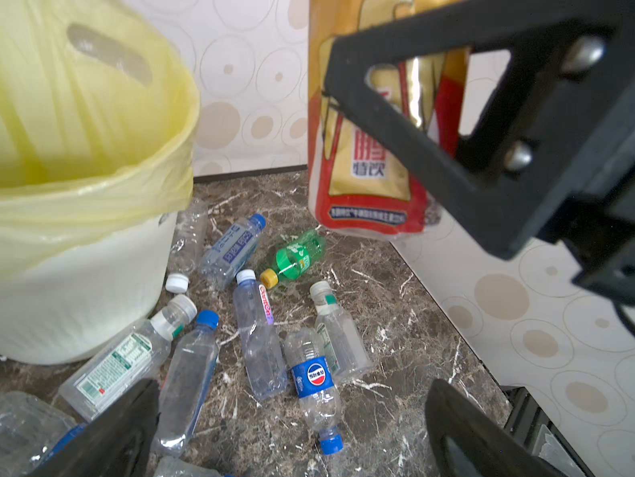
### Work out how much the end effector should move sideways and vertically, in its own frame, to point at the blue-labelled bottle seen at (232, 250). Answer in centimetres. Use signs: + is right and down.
[-9.5, 12.7]

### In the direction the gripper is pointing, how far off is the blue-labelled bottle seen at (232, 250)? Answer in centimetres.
33.8

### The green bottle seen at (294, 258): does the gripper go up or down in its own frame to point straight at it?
down

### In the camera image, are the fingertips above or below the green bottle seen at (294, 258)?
below

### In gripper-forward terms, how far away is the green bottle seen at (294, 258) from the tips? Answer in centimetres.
36.9

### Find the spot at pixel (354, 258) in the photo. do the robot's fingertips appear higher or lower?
lower

